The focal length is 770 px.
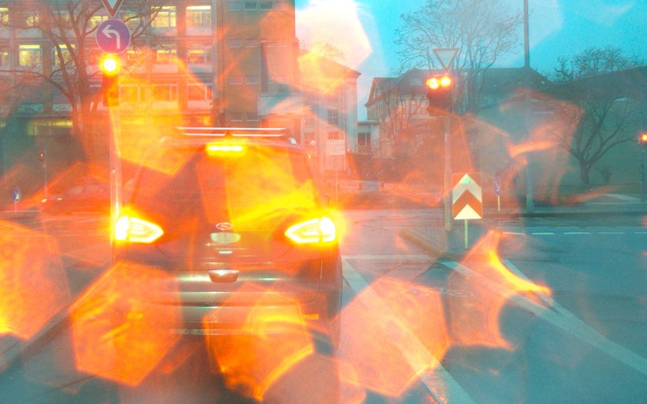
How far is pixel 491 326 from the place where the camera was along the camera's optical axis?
13279 millimetres

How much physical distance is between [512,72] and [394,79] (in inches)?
77.8

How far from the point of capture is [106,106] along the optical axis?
77.1m

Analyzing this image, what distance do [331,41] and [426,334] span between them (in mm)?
6463

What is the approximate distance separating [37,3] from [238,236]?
8916 millimetres

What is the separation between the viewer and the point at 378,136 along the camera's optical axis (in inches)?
532

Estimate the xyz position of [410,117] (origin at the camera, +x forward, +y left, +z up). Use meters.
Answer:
(13.46, -1.51, 1.40)

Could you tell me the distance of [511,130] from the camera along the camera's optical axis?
43.7 ft

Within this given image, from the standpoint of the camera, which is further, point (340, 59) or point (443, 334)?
point (340, 59)

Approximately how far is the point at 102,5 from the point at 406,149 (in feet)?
19.0

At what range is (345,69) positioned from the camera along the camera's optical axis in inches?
655

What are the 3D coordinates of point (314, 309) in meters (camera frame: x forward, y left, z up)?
(5.58, 0.06, -0.73)

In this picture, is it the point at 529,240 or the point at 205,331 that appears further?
the point at 529,240

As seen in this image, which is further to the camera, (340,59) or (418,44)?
(340,59)

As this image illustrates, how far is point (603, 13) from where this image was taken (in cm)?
1272

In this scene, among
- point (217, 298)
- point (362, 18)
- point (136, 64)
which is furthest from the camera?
point (362, 18)

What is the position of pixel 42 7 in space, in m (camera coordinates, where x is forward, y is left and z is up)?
(12.65, 4.73, 3.11)

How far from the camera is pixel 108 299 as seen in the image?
17.8 ft

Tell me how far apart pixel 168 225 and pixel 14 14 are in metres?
8.66

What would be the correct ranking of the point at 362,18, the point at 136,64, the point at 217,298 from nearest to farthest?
1. the point at 217,298
2. the point at 136,64
3. the point at 362,18

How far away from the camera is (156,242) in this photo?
549 cm

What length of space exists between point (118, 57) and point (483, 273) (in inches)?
275

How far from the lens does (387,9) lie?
16.4m
